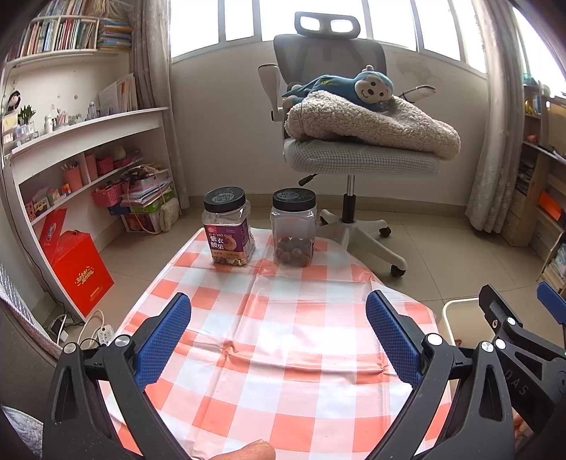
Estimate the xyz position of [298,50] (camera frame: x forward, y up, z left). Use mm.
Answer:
(704, 807, -89)

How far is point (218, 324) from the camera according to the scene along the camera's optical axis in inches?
14.52

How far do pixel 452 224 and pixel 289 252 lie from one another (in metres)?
1.284

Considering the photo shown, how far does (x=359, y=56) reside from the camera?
70.2 centimetres

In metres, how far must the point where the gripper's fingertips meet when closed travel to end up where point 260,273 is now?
0.355

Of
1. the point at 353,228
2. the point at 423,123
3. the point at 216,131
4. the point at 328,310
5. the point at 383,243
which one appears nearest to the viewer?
the point at 328,310

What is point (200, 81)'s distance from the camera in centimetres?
104.0

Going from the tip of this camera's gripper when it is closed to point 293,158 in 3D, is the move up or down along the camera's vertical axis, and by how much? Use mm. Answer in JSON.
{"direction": "up", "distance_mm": 224}

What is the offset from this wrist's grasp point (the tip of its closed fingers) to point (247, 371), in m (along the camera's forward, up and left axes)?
(0.157, -0.178, 0.049)

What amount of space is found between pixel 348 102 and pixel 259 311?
52.8 centimetres

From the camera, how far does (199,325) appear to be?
0.366 m

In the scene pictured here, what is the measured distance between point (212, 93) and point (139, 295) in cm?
117.0

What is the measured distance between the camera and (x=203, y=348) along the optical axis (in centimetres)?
32.2

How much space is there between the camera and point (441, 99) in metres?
0.852

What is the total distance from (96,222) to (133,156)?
49.6 cm

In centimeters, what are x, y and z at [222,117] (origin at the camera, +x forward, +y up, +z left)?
(115.2, 70.6, 34.0)

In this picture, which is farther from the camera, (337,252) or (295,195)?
(337,252)

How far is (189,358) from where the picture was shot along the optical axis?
0.303 metres

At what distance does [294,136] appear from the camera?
1.773 ft

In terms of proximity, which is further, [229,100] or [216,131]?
[216,131]

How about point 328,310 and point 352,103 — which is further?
point 352,103

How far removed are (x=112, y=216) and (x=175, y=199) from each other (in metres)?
0.501

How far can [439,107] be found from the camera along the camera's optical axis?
34.73 inches

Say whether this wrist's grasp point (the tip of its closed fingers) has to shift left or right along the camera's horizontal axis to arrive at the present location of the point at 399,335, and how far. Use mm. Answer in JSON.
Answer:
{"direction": "right", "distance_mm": 50}

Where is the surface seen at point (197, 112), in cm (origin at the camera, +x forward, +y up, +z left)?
(114.3, 76.1, 50.4)

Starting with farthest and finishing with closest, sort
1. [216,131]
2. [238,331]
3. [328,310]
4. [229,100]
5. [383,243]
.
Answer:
[216,131] > [229,100] > [383,243] > [328,310] > [238,331]

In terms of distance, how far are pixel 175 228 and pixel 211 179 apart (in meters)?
0.394
